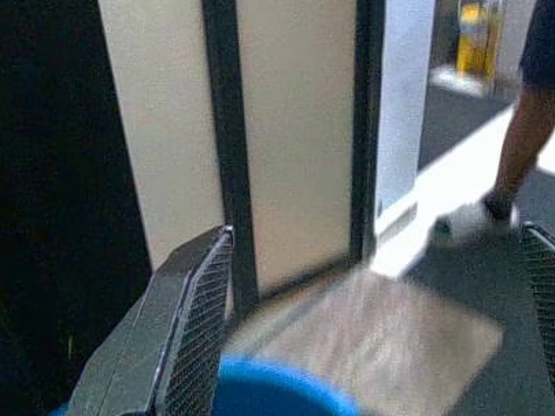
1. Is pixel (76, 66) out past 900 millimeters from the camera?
no
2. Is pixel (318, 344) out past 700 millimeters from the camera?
yes
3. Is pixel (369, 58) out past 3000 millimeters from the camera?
no
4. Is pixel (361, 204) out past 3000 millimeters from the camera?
no
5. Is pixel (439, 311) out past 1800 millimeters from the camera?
no
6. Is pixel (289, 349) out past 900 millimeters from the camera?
yes
